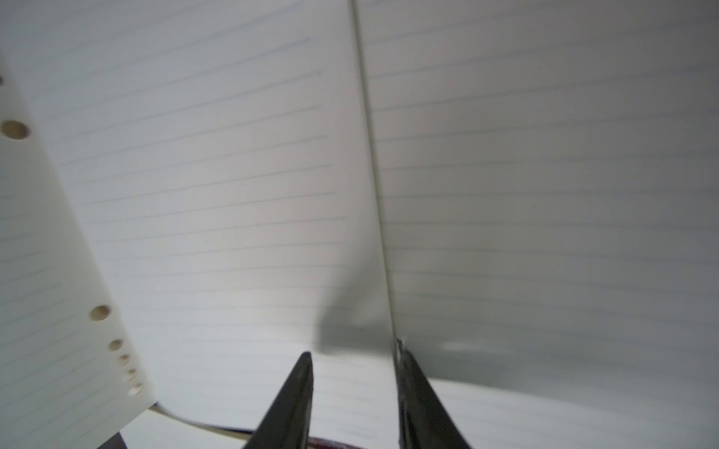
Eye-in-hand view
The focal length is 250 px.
Laying a cloth over one half of the frame, right or left, which half leaves the page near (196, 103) uncovered? -> right
If the page is the target, which direction of camera turn would worsen the aim, right or left? -> right
